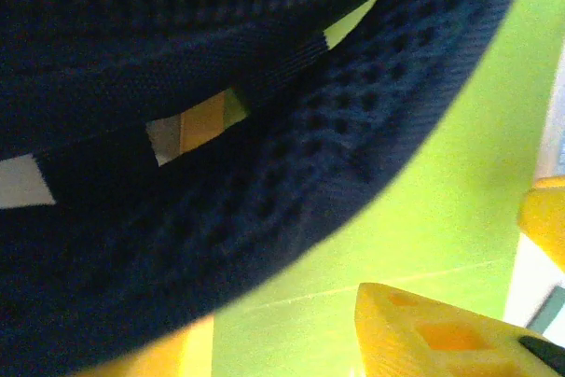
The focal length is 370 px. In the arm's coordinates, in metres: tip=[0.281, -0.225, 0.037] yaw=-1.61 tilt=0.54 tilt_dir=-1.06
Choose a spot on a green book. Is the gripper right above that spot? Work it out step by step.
Green book: at (416, 222)
Going straight down, the gripper lands at: (248, 277)
Gap right in the image ~ 0.066 m
Gap up in the image ~ 0.007 m
Image right, in the arm's axes = (cos(yaw), sin(yaw)) = (cos(-1.61), sin(-1.61)) = (-0.039, -0.999)
Image up, in the arm's axes = (-sin(yaw), cos(yaw)) = (0.999, -0.039)
Move = gap right * image right + gap up * image up = 0.066 * (-0.039, -0.999) + 0.007 * (0.999, -0.039) = (0.004, -0.066) m
New position = tip + move = (0.281, -0.225) + (0.004, -0.066) = (0.285, -0.291) m
Distance to move = sqrt(0.004**2 + (-0.066)**2) = 0.066 m
Lined up (within 0.02 m)? 0.066 >= 0.02, so no
